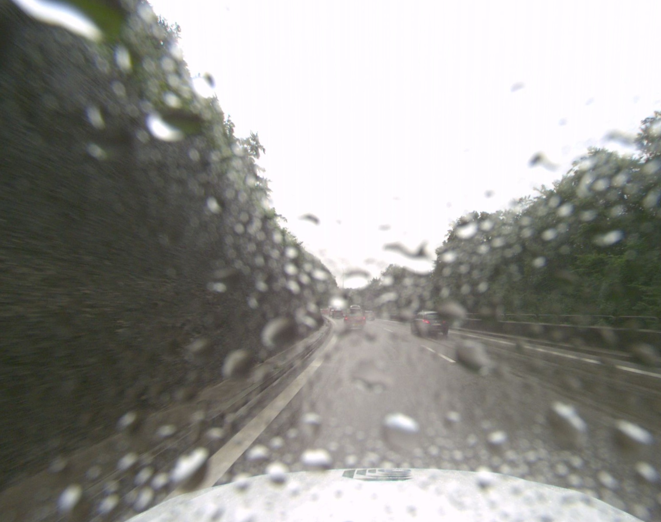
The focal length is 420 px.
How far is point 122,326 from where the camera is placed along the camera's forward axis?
19.0 ft

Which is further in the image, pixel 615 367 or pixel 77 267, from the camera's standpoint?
pixel 615 367

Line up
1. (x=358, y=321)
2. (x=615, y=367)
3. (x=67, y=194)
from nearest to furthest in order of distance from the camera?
1. (x=67, y=194)
2. (x=615, y=367)
3. (x=358, y=321)

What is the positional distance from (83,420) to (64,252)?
188cm

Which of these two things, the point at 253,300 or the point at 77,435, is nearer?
the point at 77,435

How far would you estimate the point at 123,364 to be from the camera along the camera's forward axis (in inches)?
218

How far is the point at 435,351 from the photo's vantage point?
14.6m

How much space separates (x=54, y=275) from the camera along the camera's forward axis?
4868 millimetres

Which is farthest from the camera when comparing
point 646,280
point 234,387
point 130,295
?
point 646,280

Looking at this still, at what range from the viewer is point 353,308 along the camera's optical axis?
3219 centimetres

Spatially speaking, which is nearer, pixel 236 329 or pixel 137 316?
pixel 137 316

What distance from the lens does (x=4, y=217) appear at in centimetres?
445

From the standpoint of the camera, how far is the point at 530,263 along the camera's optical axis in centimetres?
3915

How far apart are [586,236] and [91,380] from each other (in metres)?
36.9

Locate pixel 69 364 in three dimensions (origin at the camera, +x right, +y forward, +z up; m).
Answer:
(-2.72, 4.62, -1.09)

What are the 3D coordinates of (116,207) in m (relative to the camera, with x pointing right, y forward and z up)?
(-3.16, 6.78, 0.75)

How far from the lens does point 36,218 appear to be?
4871 millimetres

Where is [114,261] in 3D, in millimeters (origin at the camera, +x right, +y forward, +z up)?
(-2933, 6142, -46)

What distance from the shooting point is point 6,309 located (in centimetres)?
413

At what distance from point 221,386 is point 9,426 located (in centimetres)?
441

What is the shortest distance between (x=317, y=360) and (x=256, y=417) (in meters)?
6.74

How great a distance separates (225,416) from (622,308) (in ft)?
78.7

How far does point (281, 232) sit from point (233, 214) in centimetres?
985
